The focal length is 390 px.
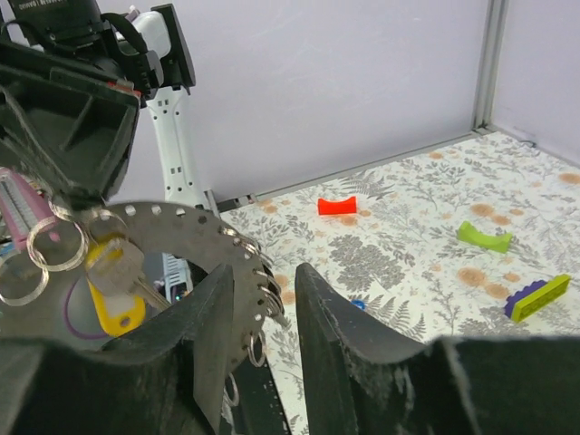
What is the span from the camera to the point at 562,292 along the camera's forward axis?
55.7 centimetres

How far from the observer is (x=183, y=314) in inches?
3.58

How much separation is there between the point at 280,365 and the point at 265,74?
588mm

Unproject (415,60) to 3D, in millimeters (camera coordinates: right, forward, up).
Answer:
(287, 920, 361)

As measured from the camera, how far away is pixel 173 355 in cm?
6.5

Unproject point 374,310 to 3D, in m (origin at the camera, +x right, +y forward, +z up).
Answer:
(0.124, 0.584, -0.137)

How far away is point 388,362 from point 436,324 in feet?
1.837

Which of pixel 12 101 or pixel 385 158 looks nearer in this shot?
pixel 12 101

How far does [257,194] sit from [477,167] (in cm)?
48.5

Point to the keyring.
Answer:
(178, 227)

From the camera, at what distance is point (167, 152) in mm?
573

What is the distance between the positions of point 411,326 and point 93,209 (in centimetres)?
48.8

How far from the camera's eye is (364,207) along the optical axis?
0.793 metres

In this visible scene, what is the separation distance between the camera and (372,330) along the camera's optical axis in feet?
0.276

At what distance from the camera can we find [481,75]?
0.992 meters

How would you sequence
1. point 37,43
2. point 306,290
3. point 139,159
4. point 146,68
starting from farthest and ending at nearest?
point 139,159 > point 146,68 > point 37,43 > point 306,290

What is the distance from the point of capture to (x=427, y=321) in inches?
21.94

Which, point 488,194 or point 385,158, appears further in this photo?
point 385,158
